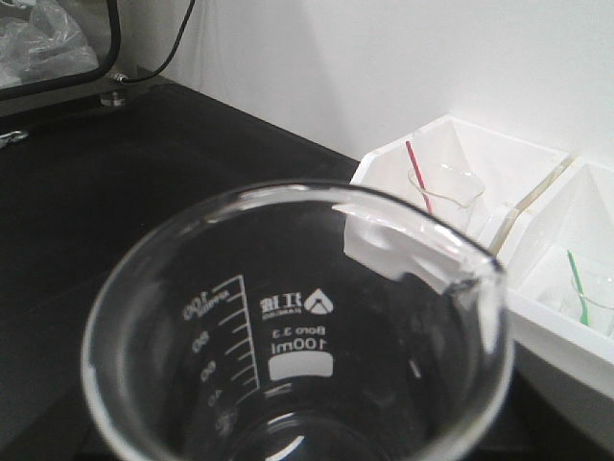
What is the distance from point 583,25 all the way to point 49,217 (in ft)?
2.068

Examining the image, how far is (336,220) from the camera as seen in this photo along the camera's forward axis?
111mm

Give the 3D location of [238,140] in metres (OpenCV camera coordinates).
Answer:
(-0.112, -0.121, 0.772)

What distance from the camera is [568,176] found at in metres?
0.522

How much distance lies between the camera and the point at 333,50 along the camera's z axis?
71.2 cm

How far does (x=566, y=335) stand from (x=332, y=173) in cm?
38.8

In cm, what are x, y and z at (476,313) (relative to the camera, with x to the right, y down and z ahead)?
(3.3, 1.9, 9.4)

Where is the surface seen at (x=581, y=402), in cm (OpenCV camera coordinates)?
(4.3, 3.0, 7.5)

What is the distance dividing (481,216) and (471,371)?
1.605 feet

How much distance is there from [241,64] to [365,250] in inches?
31.16

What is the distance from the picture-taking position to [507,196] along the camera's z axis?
0.595m

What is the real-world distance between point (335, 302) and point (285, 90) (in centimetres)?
71.9

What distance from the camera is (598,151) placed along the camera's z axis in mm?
542

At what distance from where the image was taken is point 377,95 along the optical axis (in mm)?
690

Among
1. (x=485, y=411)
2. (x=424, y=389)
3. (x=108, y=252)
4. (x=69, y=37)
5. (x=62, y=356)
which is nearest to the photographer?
(x=485, y=411)

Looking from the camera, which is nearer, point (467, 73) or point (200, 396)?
point (200, 396)

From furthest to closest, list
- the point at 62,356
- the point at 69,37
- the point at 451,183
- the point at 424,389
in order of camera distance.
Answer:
1. the point at 69,37
2. the point at 451,183
3. the point at 62,356
4. the point at 424,389

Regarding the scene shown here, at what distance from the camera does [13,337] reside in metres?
0.412

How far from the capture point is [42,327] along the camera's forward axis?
42.3 cm

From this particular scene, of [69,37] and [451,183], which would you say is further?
[69,37]

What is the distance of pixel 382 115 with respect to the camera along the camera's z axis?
69.5 cm

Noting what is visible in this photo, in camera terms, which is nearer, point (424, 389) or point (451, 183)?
point (424, 389)

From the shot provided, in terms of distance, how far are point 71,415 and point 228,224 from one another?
0.047 meters
